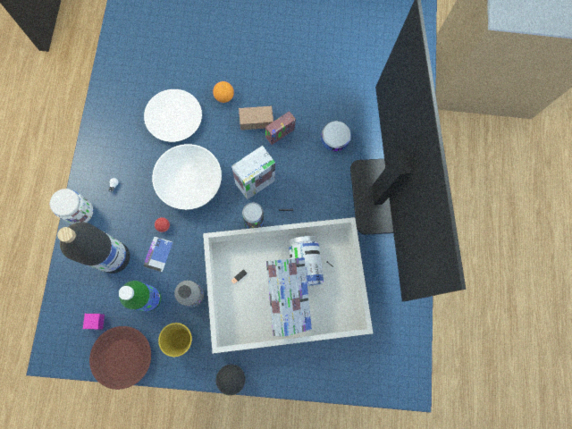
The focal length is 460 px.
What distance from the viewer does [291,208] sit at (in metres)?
1.31

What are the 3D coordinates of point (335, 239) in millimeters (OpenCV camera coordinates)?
(137, 71, 1287)

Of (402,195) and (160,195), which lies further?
(160,195)

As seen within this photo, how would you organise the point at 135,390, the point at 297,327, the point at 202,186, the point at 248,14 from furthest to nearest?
the point at 135,390 → the point at 248,14 → the point at 202,186 → the point at 297,327

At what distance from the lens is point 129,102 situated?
1364mm

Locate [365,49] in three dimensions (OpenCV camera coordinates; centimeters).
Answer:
(24.5, -51.1, 143.8)

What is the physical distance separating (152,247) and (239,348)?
367 millimetres

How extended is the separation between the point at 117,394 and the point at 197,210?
108.7cm

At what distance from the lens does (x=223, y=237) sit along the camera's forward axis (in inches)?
48.04

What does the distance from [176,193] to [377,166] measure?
0.58 m

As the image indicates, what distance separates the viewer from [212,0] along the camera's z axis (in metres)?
1.46

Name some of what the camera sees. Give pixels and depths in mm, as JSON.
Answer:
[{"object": "bowl", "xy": [187, 176], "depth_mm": 1312}, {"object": "plate", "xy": [172, 115], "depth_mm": 1355}, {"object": "cup", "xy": [174, 340], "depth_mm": 1204}, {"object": "box", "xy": [256, 117], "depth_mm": 1324}]

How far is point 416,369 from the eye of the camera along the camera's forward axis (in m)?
1.22

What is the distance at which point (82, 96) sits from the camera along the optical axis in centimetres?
224.2

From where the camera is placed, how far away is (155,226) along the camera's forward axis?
49.02 inches

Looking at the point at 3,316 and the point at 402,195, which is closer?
the point at 402,195

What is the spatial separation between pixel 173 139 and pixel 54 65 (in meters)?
1.36

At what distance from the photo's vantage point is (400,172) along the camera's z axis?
1047 millimetres
